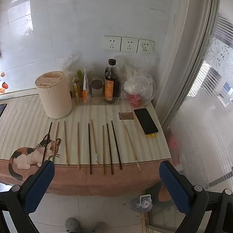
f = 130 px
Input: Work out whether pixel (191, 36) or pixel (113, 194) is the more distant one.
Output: Pixel (113, 194) is further away.
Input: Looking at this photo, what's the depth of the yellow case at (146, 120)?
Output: I'd estimate 624 mm.
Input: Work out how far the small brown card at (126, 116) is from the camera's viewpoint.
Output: 654 mm, roughly.
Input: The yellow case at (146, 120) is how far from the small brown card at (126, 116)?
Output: Around 105 mm, point to point.
